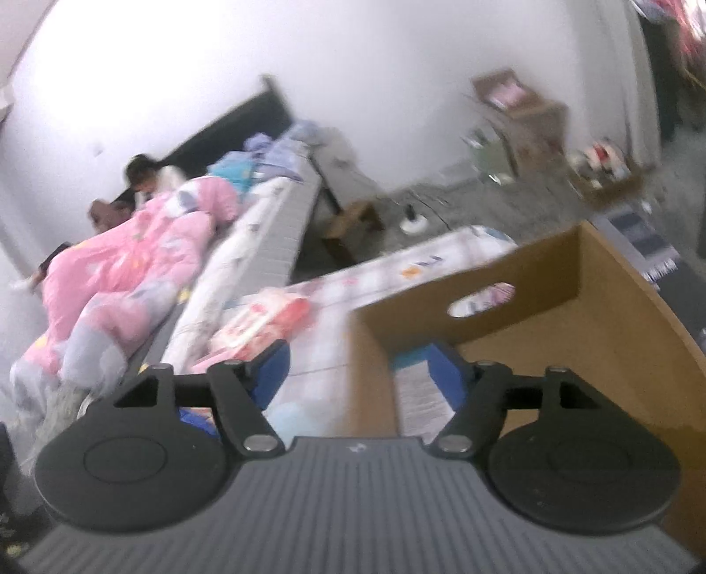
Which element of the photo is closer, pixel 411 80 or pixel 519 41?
pixel 519 41

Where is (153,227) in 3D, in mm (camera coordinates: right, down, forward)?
(-767, -167, 1057)

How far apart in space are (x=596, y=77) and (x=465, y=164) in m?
0.94

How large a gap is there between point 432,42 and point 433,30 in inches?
2.76

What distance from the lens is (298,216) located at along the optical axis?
140.1cm

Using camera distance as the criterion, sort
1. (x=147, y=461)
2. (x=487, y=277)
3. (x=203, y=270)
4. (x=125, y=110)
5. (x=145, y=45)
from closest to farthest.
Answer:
(x=147, y=461) < (x=487, y=277) < (x=203, y=270) < (x=145, y=45) < (x=125, y=110)

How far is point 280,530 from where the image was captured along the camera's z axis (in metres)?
0.04

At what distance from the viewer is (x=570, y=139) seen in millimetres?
1261

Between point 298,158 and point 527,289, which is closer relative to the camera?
point 527,289

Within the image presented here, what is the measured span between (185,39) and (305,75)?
81.3cm

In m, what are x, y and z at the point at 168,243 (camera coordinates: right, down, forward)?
(-0.651, -0.096, 0.995)

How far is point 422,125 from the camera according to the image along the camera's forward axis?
1699 mm

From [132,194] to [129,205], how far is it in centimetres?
8.4

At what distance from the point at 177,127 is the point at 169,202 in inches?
40.60

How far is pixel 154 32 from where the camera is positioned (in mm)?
1335

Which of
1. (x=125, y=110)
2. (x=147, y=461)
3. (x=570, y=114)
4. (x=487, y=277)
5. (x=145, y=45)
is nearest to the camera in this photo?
(x=147, y=461)

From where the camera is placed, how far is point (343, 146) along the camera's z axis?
1813 millimetres

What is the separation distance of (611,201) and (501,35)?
1012mm

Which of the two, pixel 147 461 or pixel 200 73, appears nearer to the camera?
pixel 147 461

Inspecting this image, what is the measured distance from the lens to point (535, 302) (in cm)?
36.2

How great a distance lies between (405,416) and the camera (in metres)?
0.33

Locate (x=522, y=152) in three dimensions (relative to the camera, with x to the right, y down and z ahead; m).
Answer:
(0.794, -0.581, 1.407)

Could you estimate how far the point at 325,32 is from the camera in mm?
1404
